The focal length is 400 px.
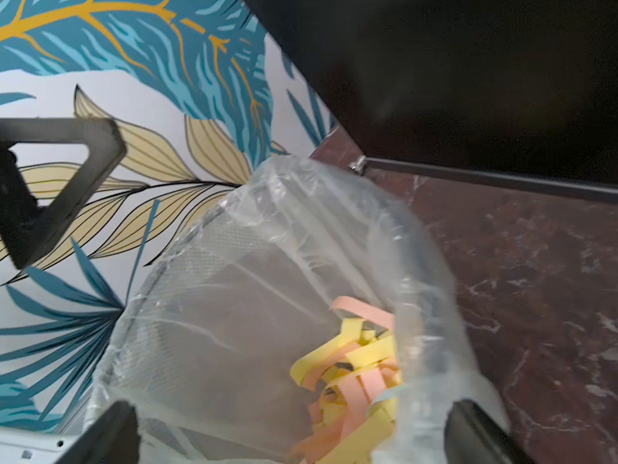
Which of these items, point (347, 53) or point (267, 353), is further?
point (267, 353)

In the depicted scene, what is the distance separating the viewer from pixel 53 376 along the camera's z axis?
677 millimetres

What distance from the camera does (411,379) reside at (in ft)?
0.533

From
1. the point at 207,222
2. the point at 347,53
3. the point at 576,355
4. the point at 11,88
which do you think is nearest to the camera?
the point at 347,53

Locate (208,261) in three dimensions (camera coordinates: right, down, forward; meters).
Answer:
(-0.080, 0.021, 0.315)

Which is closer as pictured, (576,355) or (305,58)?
(305,58)

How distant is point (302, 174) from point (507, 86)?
0.125 metres

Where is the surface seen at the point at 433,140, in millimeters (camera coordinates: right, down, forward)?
(90, -63, 290)

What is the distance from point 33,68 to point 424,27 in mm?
512

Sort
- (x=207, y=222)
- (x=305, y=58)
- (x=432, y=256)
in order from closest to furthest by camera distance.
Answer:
(x=432, y=256), (x=305, y=58), (x=207, y=222)

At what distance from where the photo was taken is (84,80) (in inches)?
20.46

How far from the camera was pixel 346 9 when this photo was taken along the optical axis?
0.696 feet

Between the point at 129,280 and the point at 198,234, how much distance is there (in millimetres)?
445

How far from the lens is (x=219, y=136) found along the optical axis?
66.8 cm

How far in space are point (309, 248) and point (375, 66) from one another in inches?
5.18

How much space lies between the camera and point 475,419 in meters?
0.091

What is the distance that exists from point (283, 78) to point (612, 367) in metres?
0.577

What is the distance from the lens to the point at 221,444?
327mm

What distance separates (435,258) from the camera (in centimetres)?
19.2

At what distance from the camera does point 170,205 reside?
66.9cm

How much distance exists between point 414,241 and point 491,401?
70 mm

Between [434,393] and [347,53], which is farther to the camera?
[347,53]

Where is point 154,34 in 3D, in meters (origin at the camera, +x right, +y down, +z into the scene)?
(-0.224, -0.267, 0.546)
